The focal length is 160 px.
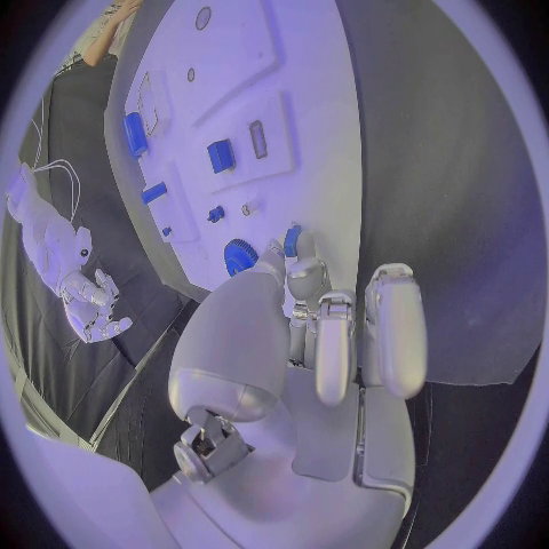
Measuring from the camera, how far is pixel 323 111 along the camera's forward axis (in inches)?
3.16

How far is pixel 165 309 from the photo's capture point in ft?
3.359

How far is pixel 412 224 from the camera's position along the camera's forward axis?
9.2cm

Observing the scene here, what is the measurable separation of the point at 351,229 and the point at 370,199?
0.025 m

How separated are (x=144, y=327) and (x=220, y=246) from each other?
114.5cm

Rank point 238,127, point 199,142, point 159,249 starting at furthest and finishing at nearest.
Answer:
point 159,249 > point 199,142 > point 238,127

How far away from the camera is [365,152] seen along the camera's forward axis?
0.284 ft

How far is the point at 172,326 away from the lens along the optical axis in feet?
3.413

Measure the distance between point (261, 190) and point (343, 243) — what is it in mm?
85

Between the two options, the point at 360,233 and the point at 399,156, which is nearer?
the point at 399,156

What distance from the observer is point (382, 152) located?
80 millimetres

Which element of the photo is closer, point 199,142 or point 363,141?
point 363,141

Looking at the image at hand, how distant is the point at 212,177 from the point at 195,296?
349 millimetres

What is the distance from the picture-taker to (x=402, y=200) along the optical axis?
3.48 inches

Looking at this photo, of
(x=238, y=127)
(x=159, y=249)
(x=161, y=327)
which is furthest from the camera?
(x=161, y=327)

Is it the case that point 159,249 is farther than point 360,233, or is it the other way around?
point 159,249

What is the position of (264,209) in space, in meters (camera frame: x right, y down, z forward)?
(-0.011, -0.054, 0.148)

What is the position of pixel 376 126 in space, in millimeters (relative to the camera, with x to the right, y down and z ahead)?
(69, -83, 73)

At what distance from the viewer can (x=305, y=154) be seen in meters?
0.103

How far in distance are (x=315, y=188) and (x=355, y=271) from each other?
7.0 cm

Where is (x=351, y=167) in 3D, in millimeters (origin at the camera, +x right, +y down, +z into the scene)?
(54, -63, 92)

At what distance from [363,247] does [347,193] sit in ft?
0.141

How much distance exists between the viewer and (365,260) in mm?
128
